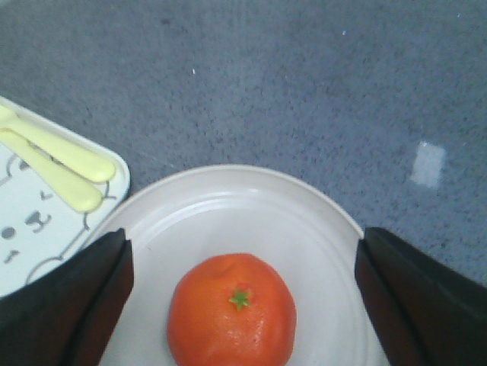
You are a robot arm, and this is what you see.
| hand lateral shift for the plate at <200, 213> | 2.9 cm left |
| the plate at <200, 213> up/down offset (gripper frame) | 5.5 cm down |
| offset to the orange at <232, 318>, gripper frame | 0.5 cm left, 6.4 cm down, 5.2 cm forward |
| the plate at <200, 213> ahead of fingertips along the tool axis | 14.6 cm |
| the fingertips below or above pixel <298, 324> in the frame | above |
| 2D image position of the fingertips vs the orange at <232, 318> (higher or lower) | higher |
